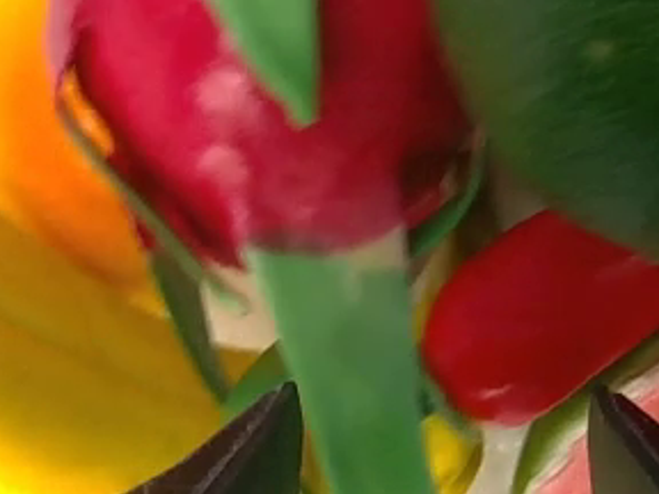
In this picture, how far from the camera is the dragon fruit at pixel (x=218, y=10)? ~14.4 cm
need distance the dragon fruit at pixel (x=218, y=10) to the spot at pixel (x=461, y=42) ~4.7 cm
what depth is the spot at pixel (x=490, y=300) at ~14.7 cm
Camera-to-spot at pixel (x=461, y=42) range? ~11.2 cm
quick q: the spot at pixel (x=239, y=474) under 20 cm from the cam? Return a boolean. true
What's the distance to the spot at pixel (x=156, y=337) from the camera position? ~21.7 cm
What's the depth of the spot at pixel (x=14, y=330) in this frame? ~20.6 cm
